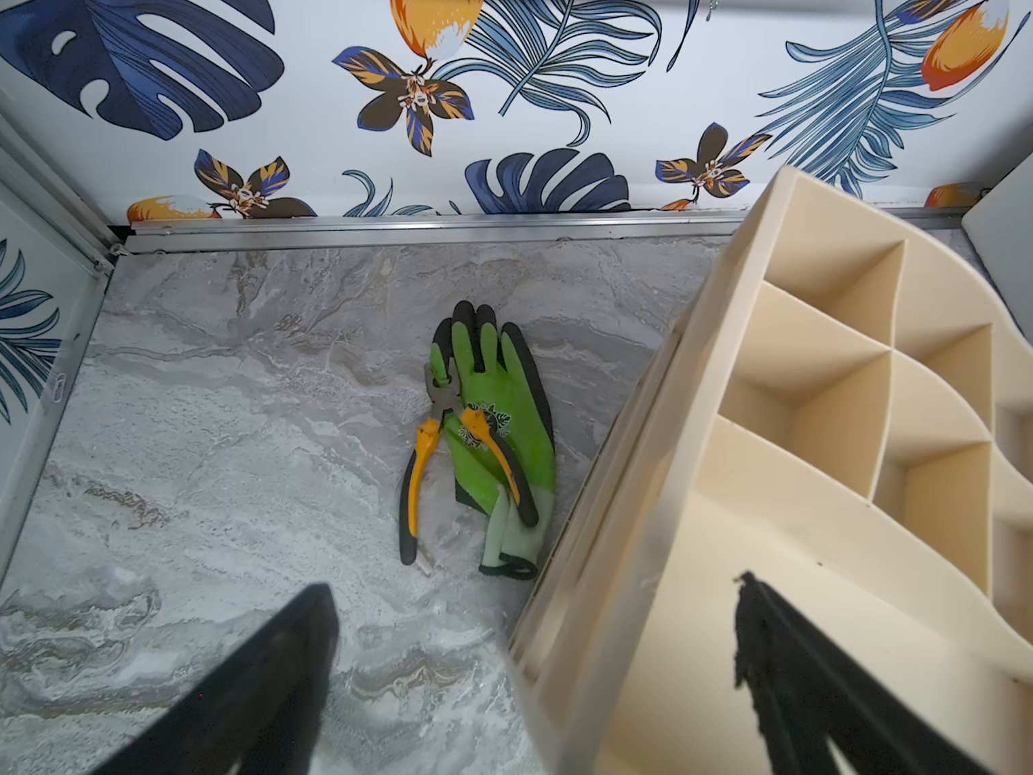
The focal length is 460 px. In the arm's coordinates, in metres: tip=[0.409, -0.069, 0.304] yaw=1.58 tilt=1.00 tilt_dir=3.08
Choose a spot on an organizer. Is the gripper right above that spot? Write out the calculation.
Organizer: at (850, 444)
Where the gripper would land: (496, 629)
Gap right in the picture ≈ 0.103 m
Gap up in the picture ≈ 0.045 m
Picture right, in the arm's axes = (cos(yaw), sin(yaw)) = (cos(1.58), sin(1.58)) = (-0.009, 1.000)
Picture up, in the arm's axes = (-sin(yaw), cos(yaw)) = (-1.000, -0.009)
Move = gap right × picture right + gap up × picture up = 0.103 × (-0.009, 1.000) + 0.045 × (-1.000, -0.009) = (-0.046, 0.103) m
New position = tip + move = (0.409, -0.069) + (-0.046, 0.103) = (0.363, 0.034) m
Distance to move = √((-0.046)² + 0.103²) = 0.113 m
Lined up (within 0.02 m)? 0.113 ≥ 0.02, so no
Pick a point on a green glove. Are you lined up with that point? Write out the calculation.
Green glove: at (502, 389)
Where the gripper would land: (496, 629)
Gap right in the picture ≈ -0.003 m
Gap up in the picture ≈ 0.178 m
Picture right, in the arm's axes = (cos(yaw), sin(yaw)) = (cos(1.58), sin(1.58)) = (-0.009, 1.000)
Picture up, in the arm's axes = (-sin(yaw), cos(yaw)) = (-1.000, -0.009)
Move = gap right × picture right + gap up × picture up = -0.003 × (-0.009, 1.000) + 0.178 × (-1.000, -0.009) = (-0.178, -0.005) m
New position = tip + move = (0.409, -0.069) + (-0.178, -0.005) = (0.231, -0.074) m
Distance to move = √((-0.178)² + (-0.005)²) = 0.178 m
Lined up (within 0.02 m)? 0.178 ≥ 0.02, so no
